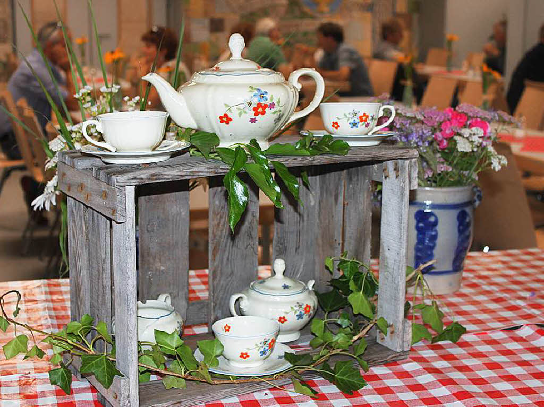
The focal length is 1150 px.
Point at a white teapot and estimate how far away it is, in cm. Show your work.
Position in the image: (236, 98)
Endpoints: (161, 98), (321, 97)
Span in the image = sqrt((321 - 161)**2 + (98 - 97)**2) = 160 px
True span ~ 21.9 cm
Depth = focal length * true span / span in the image = 1150 * 21.9 / 160 = 157.4 cm
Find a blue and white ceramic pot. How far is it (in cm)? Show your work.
Position in the image: (440, 234)
Endpoints: (439, 293), (442, 187)
Span in the image = sqrt((442 - 439)**2 + (293 - 187)**2) = 106 px
True span ~ 18.5 cm
Depth = focal length * true span / span in the image = 1150 * 18.5 / 106 = 200.7 cm
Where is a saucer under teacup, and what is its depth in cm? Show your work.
Position in the image: (261, 370)
Endpoints: (198, 361), (289, 362)
Span in the image = sqrt((289 - 198)**2 + (362 - 361)**2) = 91 px
True span ~ 12.9 cm
Depth = focal length * true span / span in the image = 1150 * 12.9 / 91 = 163.0 cm
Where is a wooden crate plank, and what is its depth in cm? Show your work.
Position in the image: (126, 295)
Endpoints: (125, 188), (129, 405)
Span in the image = sqrt((129 - 125)**2 + (405 - 188)**2) = 217 px
True span ~ 28.2 cm
Depth = focal length * true span / span in the image = 1150 * 28.2 / 217 = 149.4 cm
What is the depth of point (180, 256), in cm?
179.4
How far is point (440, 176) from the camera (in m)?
2.019
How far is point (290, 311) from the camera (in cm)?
173.8
